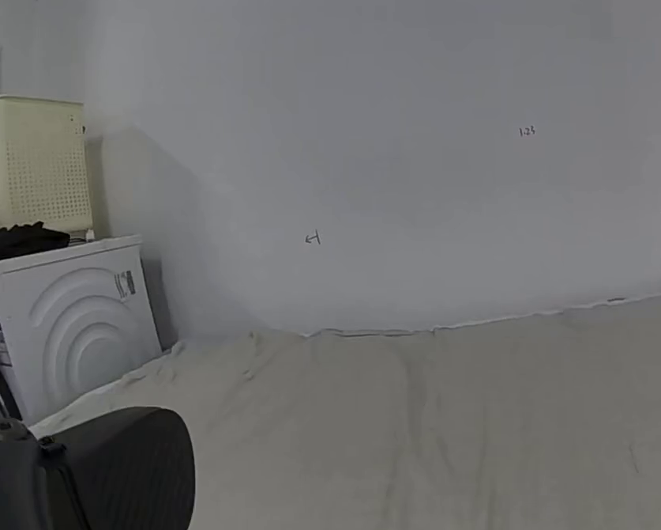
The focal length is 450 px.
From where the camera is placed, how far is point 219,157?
4.641 feet

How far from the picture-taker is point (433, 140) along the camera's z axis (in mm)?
1134

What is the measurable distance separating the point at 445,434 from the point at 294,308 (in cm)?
85.7

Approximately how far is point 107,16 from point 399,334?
64.67 inches

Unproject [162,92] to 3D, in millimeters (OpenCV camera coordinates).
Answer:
(-622, -570, 1473)

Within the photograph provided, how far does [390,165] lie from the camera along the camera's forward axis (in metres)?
1.194

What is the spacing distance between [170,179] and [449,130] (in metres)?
0.963

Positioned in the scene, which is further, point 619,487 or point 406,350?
point 406,350

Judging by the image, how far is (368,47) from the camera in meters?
1.153

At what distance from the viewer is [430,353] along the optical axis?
3.022 feet

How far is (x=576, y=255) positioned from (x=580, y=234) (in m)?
0.056

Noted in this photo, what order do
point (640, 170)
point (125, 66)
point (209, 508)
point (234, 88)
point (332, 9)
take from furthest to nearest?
point (125, 66)
point (234, 88)
point (332, 9)
point (640, 170)
point (209, 508)

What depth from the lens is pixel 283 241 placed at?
1.372m

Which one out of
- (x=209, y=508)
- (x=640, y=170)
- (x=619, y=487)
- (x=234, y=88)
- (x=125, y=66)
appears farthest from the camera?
(x=125, y=66)

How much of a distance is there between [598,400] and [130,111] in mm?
1688

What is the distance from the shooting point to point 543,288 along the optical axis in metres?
1.088

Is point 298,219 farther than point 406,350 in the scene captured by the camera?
Yes

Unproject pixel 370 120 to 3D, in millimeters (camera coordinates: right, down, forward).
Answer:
(102, -394, 1192)

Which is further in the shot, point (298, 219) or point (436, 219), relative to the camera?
point (298, 219)

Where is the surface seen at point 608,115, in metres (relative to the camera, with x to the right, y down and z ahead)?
(0.695, -0.372, 0.938)

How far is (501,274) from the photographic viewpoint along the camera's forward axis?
44.33 inches

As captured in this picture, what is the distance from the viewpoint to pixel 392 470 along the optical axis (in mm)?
542

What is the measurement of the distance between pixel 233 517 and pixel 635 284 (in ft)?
3.480
